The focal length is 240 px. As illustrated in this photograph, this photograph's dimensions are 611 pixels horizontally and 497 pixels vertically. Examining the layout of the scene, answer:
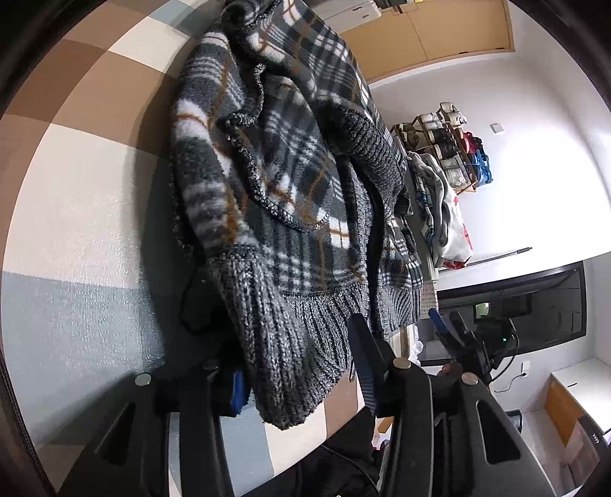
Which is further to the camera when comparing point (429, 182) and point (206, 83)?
point (429, 182)

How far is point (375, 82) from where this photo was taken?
6.236ft

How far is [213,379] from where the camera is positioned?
70 mm

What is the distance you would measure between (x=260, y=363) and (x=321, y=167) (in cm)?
13.7

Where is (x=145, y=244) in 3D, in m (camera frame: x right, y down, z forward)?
(-0.064, -0.008, 0.081)

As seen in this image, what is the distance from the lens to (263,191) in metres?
0.12

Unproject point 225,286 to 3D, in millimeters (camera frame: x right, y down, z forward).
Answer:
(-24, 7, 71)

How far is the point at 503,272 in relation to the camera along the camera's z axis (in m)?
1.19

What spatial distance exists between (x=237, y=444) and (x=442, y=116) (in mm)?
1847

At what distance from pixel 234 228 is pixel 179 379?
0.06 metres

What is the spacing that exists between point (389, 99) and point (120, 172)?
262.0 centimetres

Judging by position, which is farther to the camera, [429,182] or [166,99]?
[429,182]

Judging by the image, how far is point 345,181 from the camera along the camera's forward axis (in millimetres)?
225

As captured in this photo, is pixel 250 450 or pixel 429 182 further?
pixel 429 182

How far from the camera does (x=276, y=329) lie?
0.08m

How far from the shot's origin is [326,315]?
156 millimetres

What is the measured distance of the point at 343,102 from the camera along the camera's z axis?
0.18m
